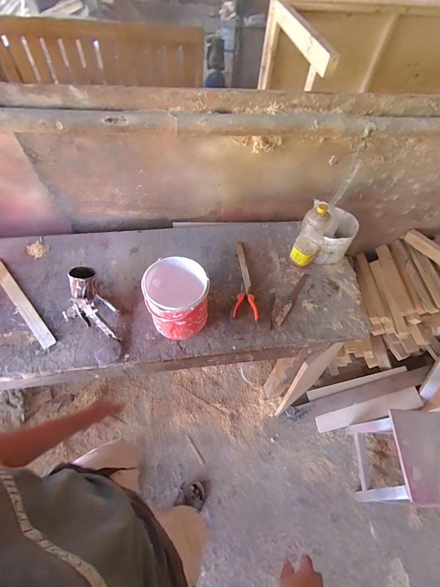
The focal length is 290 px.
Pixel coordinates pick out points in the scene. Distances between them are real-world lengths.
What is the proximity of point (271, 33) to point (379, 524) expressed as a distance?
236.2 cm

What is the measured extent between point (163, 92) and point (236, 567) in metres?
1.78

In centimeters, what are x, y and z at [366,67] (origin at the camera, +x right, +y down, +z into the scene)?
(82.9, -128.1, 161.7)

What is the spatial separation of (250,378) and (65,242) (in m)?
1.16

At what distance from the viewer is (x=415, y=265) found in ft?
4.83

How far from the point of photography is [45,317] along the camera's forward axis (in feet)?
3.08

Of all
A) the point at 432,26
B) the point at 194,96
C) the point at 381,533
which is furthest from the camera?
the point at 432,26

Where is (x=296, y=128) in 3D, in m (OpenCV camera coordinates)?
(0.237, -0.509, 0.883)

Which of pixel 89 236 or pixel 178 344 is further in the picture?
pixel 89 236

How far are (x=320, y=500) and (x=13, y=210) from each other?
1.87 m

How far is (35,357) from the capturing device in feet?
2.81

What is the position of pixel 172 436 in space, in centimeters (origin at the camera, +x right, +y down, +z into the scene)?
(-24.5, 73.9, 147.5)

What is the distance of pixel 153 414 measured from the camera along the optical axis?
4.998 ft

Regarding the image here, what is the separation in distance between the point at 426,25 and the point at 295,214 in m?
1.25

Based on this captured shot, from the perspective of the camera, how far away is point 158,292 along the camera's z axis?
895mm

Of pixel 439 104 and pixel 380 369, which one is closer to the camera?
pixel 439 104

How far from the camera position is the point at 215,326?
93.1 centimetres

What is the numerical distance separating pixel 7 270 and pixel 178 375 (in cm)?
96.6

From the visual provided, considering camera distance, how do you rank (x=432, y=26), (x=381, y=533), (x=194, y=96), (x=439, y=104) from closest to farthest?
(x=194, y=96), (x=439, y=104), (x=381, y=533), (x=432, y=26)

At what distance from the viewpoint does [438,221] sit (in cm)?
151.2

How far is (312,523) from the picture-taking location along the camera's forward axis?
1301mm

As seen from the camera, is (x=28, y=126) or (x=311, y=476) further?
(x=311, y=476)

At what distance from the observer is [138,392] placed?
1574 mm
